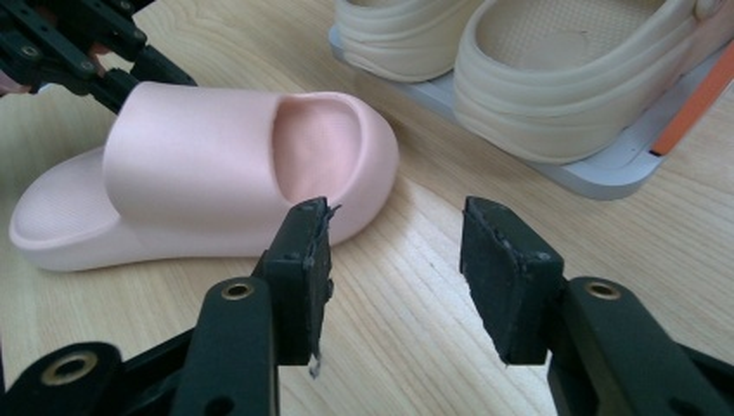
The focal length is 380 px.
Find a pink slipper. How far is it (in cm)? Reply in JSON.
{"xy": [215, 156], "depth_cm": 17.9}
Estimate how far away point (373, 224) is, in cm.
20.9
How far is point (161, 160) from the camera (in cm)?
17.9
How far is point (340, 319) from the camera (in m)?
0.18
